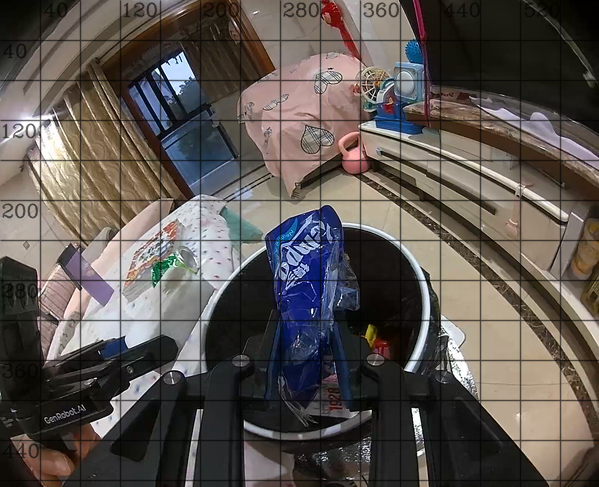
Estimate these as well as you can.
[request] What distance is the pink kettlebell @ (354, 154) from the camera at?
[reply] 51.4 inches
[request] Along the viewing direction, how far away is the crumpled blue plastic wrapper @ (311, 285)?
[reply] 4.4 inches
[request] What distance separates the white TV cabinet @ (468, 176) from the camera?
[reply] 22.9 inches
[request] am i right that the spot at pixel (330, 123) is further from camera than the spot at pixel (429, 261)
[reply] Yes
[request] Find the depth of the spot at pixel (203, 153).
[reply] 125.9 inches
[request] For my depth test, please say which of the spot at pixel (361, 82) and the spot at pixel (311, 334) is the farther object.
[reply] The spot at pixel (361, 82)
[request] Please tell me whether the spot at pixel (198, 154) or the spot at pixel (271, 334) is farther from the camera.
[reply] The spot at pixel (198, 154)
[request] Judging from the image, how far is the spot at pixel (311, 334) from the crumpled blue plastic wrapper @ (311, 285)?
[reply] 1.0 inches
